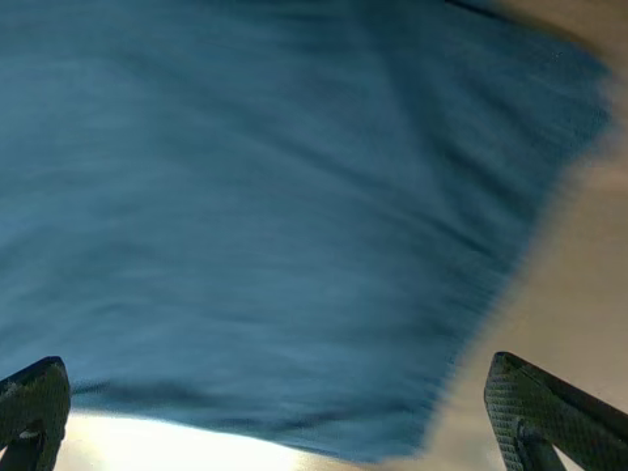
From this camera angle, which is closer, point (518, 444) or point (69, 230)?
point (518, 444)

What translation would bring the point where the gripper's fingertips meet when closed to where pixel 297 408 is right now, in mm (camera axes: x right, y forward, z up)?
(-2, 193, -83)

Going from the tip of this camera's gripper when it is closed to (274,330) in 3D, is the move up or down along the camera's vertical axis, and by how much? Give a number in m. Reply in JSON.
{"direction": "down", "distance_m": 0.024}

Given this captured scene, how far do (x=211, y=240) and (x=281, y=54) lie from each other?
0.344ft

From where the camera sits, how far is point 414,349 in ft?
0.90

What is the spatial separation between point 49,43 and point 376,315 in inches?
8.98

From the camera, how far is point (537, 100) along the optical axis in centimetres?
22.0

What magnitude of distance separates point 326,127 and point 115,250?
5.39 inches

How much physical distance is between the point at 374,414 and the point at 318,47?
0.23 metres

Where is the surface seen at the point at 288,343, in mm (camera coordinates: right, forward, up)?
(-17, 267, -68)

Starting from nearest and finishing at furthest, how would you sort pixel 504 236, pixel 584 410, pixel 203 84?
1. pixel 584 410
2. pixel 203 84
3. pixel 504 236

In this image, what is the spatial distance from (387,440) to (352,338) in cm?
9.1

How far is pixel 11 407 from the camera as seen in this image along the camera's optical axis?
71 mm

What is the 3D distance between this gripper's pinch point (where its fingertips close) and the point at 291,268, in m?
0.15

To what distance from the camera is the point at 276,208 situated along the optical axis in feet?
0.76

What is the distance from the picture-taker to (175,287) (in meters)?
0.25

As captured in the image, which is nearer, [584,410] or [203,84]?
[584,410]

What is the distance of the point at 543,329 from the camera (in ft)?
0.90

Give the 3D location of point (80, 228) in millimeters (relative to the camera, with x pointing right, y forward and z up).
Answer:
(-132, 228, 4)

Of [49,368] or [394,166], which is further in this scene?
[394,166]

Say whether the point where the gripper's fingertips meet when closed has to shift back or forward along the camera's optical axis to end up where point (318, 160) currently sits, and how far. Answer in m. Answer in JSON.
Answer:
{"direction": "forward", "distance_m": 0.129}

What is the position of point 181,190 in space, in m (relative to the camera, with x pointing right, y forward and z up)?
(-0.072, 0.224, 0.024)

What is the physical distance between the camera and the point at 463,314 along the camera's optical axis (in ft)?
0.87

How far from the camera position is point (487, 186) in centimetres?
23.5

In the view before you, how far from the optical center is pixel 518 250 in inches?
9.92

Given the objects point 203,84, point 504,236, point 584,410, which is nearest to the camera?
point 584,410

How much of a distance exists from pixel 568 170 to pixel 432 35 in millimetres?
103
